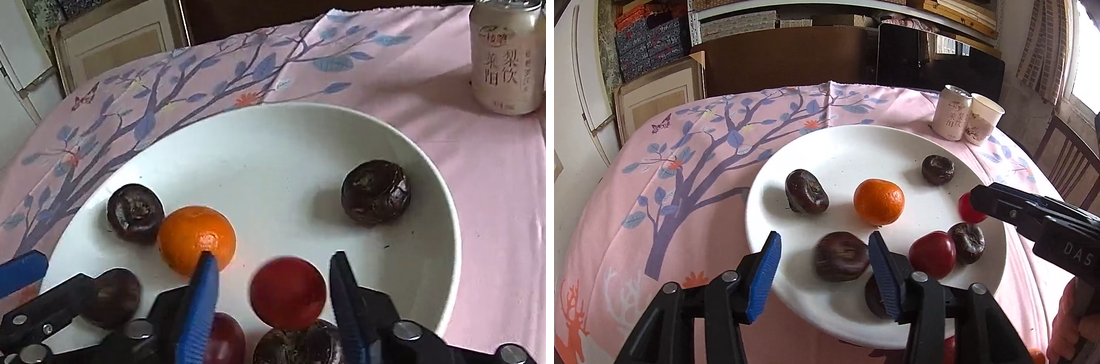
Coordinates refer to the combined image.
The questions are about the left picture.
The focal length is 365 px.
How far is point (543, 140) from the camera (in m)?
0.210
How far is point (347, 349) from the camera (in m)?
0.079
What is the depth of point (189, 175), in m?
0.280
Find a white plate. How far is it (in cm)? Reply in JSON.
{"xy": [421, 181], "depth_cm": 19.0}
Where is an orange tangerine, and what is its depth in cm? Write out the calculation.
Location: (198, 240)
Opposite edges: (158, 249), (234, 229)
Size in the image = sqrt((234 - 158)**2 + (249 - 229)**2) = 79 px
Actual size ~ 4.4 cm
Distance = focal length * actual size / size in the image = 365 * 4.4 / 79 = 20.3 cm
